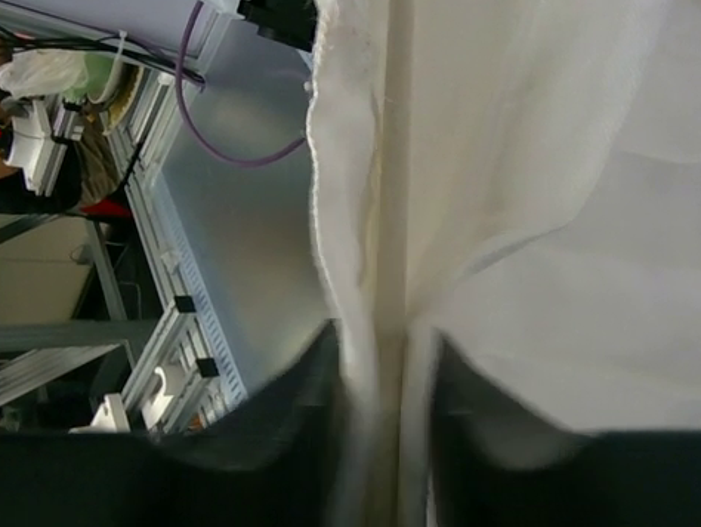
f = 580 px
[request] How much distance separates the camera from point (74, 133)?
a. 1.3 m
b. 0.7 m
[reply] a.
[request] How distant is point (24, 364) from point (74, 133)?
a. 0.6 m
b. 0.3 m
c. 1.1 m
[reply] c.
[request] Point (52, 237) is how far from the camera?
a. 4.7 m
b. 2.8 m
[reply] b.
[request] Compute the depth of point (110, 282) in camera coordinates.
a. 2.9 m
b. 1.4 m
c. 5.7 m
d. 0.7 m
[reply] a.
[request] How far is it from point (332, 341) over to point (110, 282)?
a. 3.0 m
b. 1.9 m
[reply] a.
